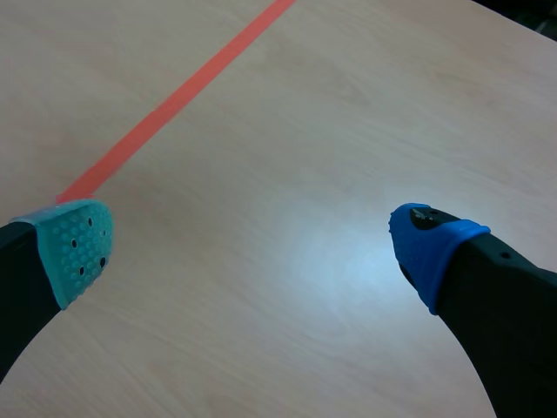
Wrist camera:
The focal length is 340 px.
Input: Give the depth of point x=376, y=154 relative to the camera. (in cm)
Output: 36.0cm
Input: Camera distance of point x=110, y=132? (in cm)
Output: 32.3cm
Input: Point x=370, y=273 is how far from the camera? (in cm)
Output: 30.5cm
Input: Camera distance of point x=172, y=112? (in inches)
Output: 13.5in
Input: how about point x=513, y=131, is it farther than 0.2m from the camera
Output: yes
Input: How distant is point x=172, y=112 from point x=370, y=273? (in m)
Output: 0.247m
